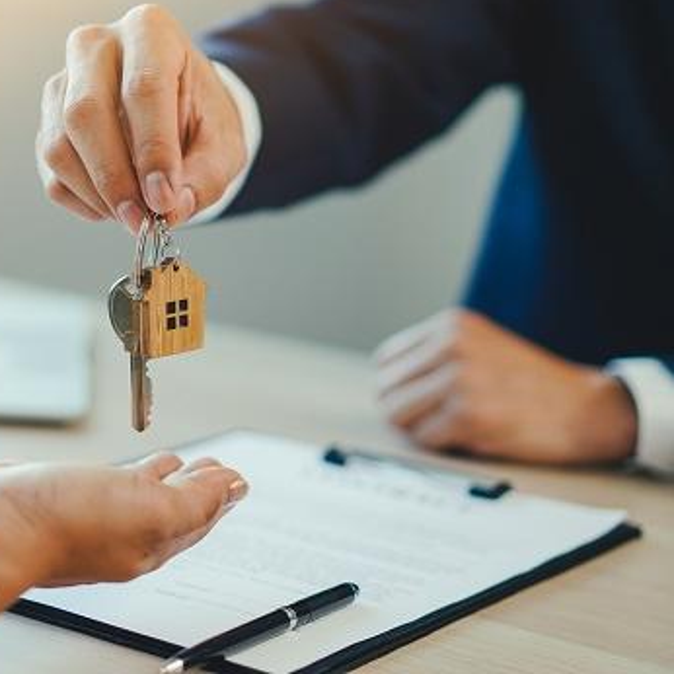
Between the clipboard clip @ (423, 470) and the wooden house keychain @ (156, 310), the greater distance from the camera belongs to the clipboard clip.
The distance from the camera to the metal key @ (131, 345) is 109 centimeters.
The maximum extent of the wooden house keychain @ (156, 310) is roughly 10 centimeters.
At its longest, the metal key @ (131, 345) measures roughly 7 centimeters.
